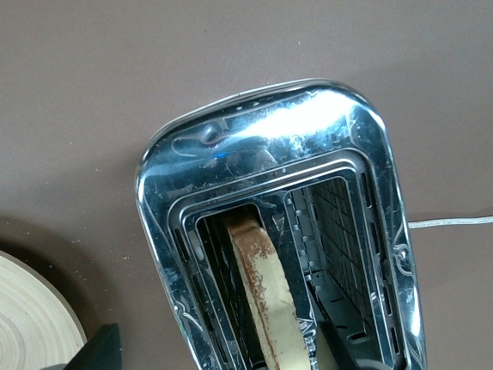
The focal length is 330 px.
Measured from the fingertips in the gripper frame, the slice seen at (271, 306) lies 1.0 inches right, 0.4 inches up and 0.1 inches forward.
